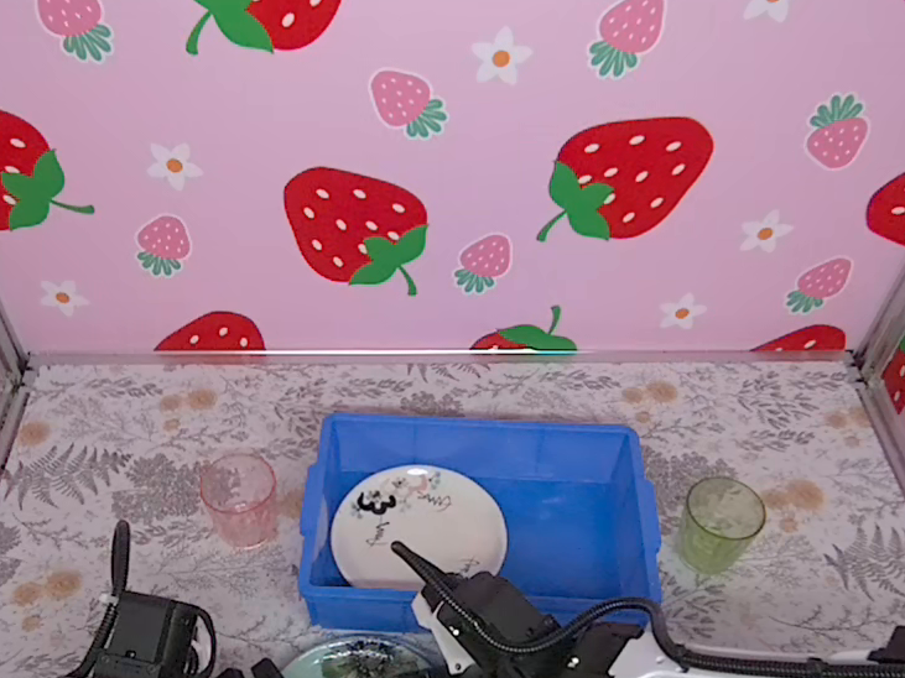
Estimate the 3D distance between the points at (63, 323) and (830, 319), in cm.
104.4
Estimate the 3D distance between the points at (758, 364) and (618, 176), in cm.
35.6
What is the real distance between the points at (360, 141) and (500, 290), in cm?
28.4
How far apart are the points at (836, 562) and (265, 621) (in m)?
0.651
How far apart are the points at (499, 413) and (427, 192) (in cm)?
29.8
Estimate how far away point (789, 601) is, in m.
1.003
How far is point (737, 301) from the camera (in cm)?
121.3
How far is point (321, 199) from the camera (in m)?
1.088
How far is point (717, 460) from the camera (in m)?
1.132
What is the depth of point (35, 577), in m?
1.030
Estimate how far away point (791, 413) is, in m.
1.186
